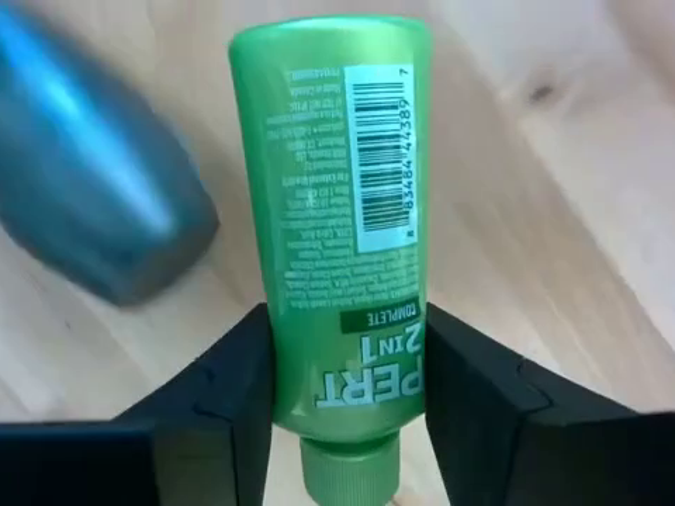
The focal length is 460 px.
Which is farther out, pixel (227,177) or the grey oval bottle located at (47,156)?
Pixel (227,177).

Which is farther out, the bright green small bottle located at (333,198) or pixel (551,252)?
Pixel (551,252).

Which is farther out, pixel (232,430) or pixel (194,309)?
Pixel (194,309).

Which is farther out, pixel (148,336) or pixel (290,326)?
Pixel (148,336).

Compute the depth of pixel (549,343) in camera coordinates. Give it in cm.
13.9 centimeters.

